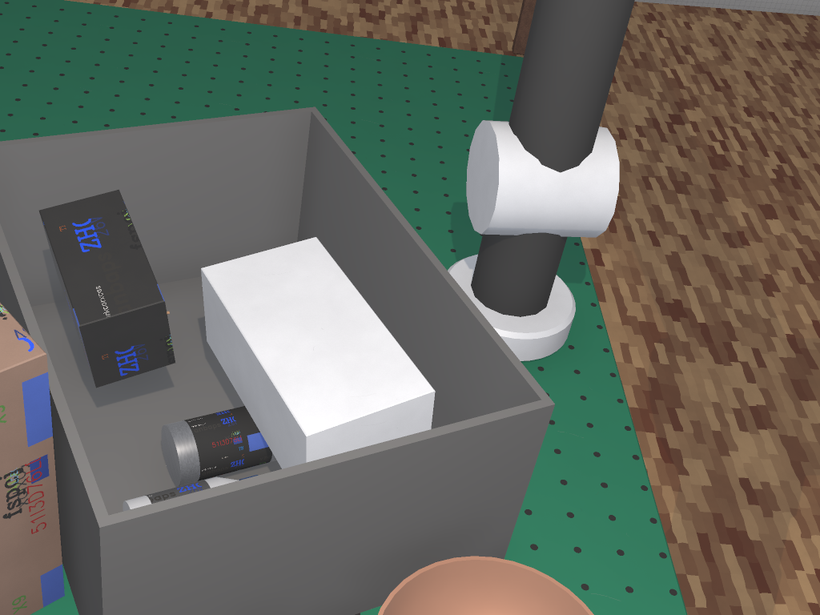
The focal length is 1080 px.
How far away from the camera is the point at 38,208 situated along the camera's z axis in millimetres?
902

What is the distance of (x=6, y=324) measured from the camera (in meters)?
0.616

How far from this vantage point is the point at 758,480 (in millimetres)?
2072

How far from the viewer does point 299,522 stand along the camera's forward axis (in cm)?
66.6

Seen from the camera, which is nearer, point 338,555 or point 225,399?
point 338,555

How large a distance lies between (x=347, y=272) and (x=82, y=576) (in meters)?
0.376

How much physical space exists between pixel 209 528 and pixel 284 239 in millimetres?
463

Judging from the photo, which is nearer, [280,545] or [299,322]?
[280,545]

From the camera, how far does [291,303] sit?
2.680 ft

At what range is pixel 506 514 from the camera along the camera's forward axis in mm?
778

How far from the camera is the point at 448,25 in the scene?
3.472 metres

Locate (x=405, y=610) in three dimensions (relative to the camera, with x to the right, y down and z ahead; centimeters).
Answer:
(-0.3, 20.4, 72.9)

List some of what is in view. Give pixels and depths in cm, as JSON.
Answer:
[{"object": "box", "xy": [109, 287], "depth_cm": 78.6}]

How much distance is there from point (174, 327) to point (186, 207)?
0.352ft

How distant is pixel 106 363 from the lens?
80.7 cm

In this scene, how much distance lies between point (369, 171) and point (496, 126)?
331 mm

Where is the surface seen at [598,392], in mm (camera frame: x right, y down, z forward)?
(173, 78, 993)

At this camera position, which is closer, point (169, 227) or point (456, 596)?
point (456, 596)
